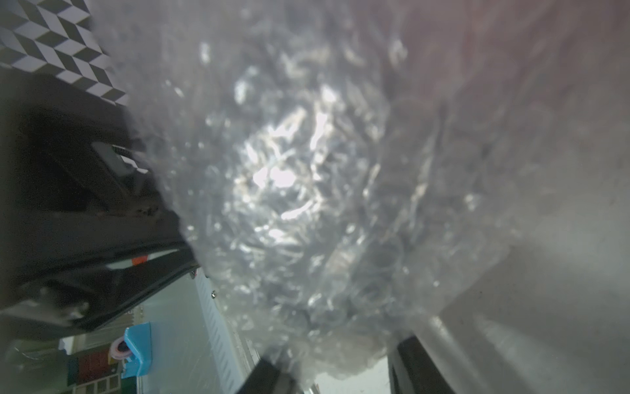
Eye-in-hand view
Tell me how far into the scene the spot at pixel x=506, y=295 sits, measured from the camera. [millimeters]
89 millimeters
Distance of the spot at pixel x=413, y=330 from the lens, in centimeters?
7.8 centimeters
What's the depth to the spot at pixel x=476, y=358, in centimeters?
9.3 centimeters
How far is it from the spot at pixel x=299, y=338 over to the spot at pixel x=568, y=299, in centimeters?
9.5 centimeters
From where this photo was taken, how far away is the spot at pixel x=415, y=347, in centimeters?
7.2 centimeters
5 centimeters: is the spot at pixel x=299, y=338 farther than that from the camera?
yes
